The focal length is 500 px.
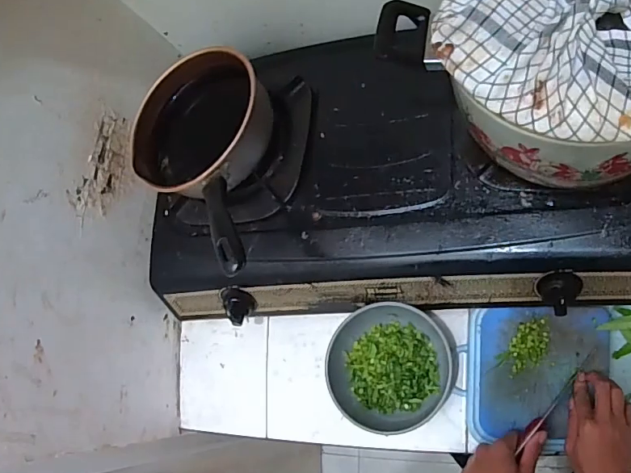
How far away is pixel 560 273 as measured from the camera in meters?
0.51

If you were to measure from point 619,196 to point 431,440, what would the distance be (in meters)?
0.40

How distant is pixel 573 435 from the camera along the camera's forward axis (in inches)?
18.79

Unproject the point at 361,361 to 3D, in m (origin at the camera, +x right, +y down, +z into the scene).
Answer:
(0.059, 0.161, 0.629)

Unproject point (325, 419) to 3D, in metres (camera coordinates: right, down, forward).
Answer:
(0.007, 0.252, 0.667)

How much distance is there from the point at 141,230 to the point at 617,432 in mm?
707

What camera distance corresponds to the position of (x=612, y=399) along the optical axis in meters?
0.46

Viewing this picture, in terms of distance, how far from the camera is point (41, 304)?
21.76 inches

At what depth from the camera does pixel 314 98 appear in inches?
25.89

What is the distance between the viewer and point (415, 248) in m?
0.56

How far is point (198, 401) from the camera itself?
768mm

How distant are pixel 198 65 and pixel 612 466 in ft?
2.37

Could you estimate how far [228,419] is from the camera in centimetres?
73.4

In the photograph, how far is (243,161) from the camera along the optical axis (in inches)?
23.84

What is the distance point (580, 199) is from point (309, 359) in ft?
1.40

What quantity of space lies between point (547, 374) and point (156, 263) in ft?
1.85

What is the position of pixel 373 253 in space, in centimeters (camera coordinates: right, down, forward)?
(6.8, 2.0, 57.9)

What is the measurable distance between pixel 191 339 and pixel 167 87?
1.288 ft
